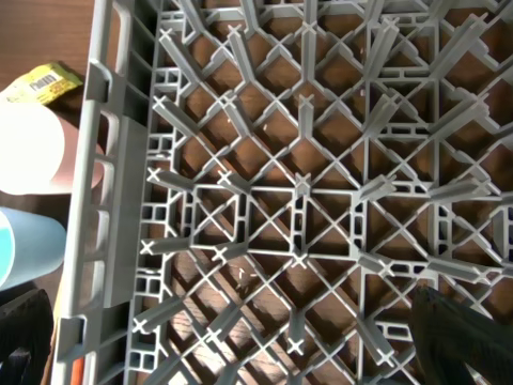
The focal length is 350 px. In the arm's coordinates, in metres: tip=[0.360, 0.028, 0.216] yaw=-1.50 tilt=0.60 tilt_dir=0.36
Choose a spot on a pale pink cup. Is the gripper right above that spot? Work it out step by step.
Pale pink cup: pixel (29, 138)
Where the gripper would land: (281, 266)
Offset right in the image: about -0.198 m
Offset up in the image: about 0.102 m
Image right, in the arm's axes = (cos(yaw), sin(yaw)) = (cos(-1.50), sin(-1.50)) = (0.071, -0.997)
Image up, in the arm's axes = (-sin(yaw), cos(yaw)) = (0.997, 0.071)
Move = offset right * image right + offset up * image up = -0.198 * (0.071, -0.997) + 0.102 * (0.997, 0.071) = (0.088, 0.205) m
Goal = tip + move = (0.360, 0.028) + (0.088, 0.205) = (0.448, 0.233) m
Distance to move = sqrt(0.088^2 + 0.205^2) = 0.223 m
Lined up (within 0.02 m)? 0.223 >= 0.02, so no
